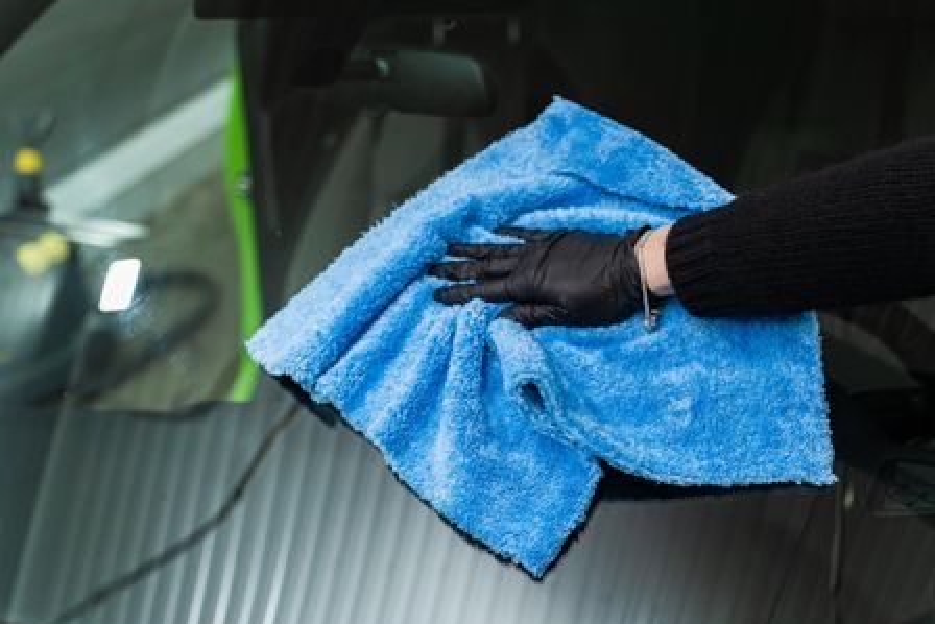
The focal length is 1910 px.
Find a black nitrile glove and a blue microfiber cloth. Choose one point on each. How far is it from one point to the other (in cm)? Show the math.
Black nitrile glove: at (549, 276), depth ≈ 155.9 cm
Blue microfiber cloth: at (549, 378), depth ≈ 148.2 cm
Difference in the image plane ≈ 8.2 cm
Depth difference = 155.9 - 148.2 = 7.7 cm
Distance = √(difference in the image plane² + depth difference²) = √(8.2² + 7.7²) = 11.2 cm
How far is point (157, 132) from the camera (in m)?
1.803
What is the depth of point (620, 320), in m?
1.570
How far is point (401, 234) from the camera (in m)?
1.593
